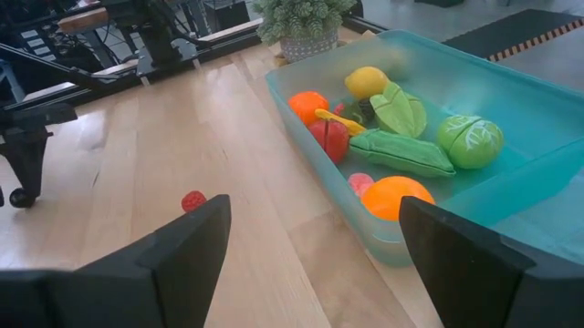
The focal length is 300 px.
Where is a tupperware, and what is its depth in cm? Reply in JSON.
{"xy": [520, 196], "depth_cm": 21.0}
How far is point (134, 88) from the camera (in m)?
0.601
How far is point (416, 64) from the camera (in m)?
0.376
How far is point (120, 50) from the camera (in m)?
2.211
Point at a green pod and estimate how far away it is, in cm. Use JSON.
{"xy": [394, 150], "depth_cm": 27.1}
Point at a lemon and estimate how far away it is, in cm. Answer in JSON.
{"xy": [366, 82], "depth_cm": 35.7}
